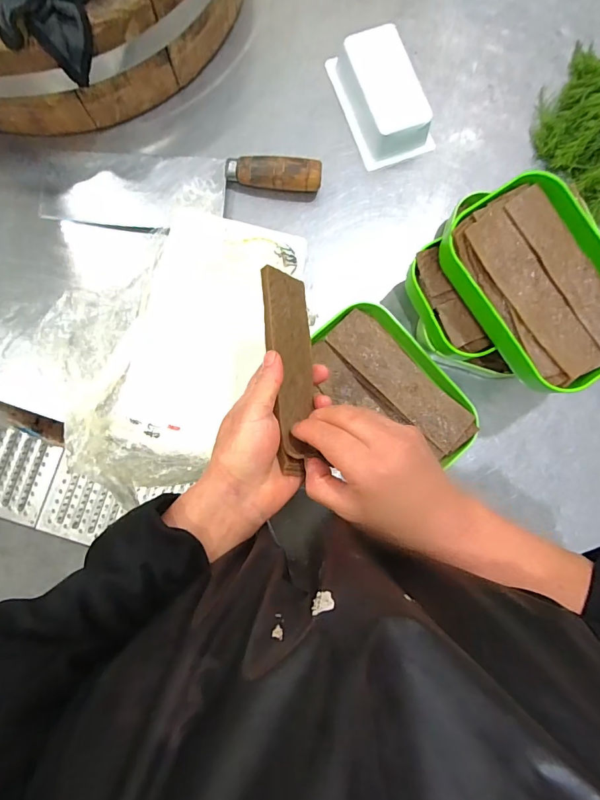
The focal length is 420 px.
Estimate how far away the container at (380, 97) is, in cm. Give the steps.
Edge pixels: (354, 33), (405, 160)
Physical size parallel to the image plane ≈ 15.5 cm
Apparent size = √((405 − 354)² + (160 − 33)²) = 137 px
Distance from the camera = focal length × physical size ÷ apparent size = 420 × 15.5 ÷ 137 = 47.5 cm
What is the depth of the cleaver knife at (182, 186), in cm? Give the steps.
Edge pixels: (41, 188), (317, 193)
Physical size parallel to the image plane ≈ 30.1 cm
Apparent size = √((317 − 41)² + (193 − 188)²) = 276 px
Distance from the camera = focal length × physical size ÷ apparent size = 420 × 30.1 ÷ 276 = 45.8 cm
